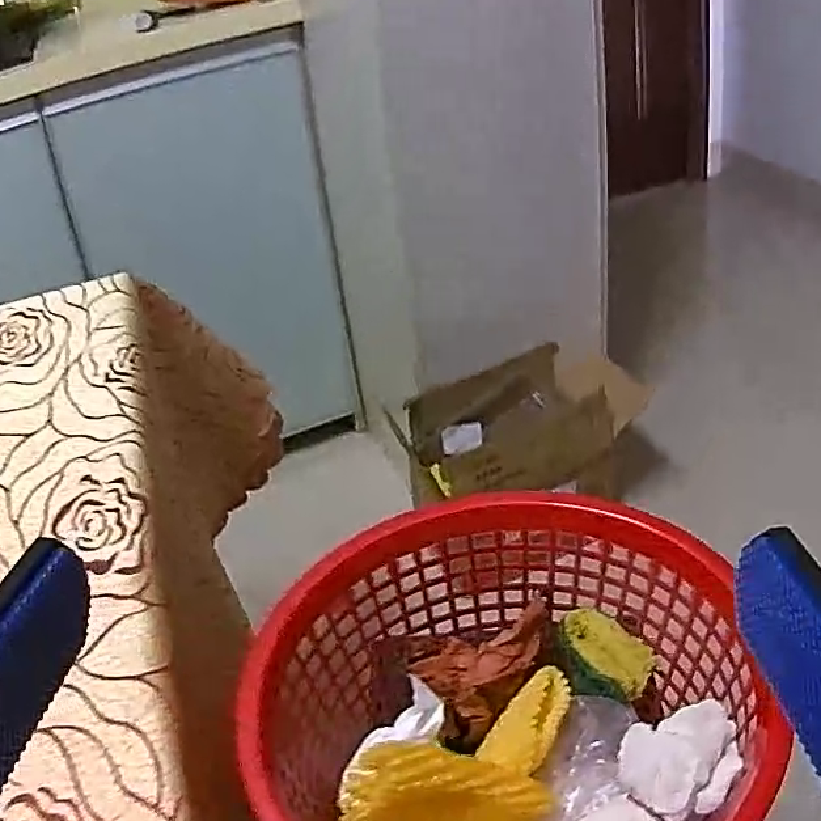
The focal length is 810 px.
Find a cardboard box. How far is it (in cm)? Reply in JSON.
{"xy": [546, 422], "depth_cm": 109.3}
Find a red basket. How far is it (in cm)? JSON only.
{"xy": [466, 563], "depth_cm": 36.7}
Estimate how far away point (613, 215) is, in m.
2.201
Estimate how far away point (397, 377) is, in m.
1.230
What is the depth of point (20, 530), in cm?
36.4
